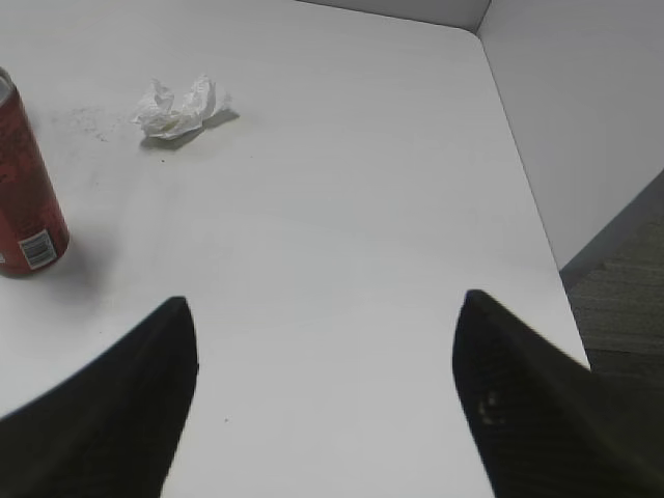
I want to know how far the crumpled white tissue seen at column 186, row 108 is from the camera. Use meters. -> ~0.458 meters
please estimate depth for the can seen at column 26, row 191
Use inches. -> ~12.2 inches
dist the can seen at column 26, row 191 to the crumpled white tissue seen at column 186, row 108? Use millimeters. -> ~180 millimeters
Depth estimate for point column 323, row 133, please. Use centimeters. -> ~49.7 centimeters
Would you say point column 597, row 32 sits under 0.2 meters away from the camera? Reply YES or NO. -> NO
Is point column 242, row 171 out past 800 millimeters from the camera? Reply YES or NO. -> NO
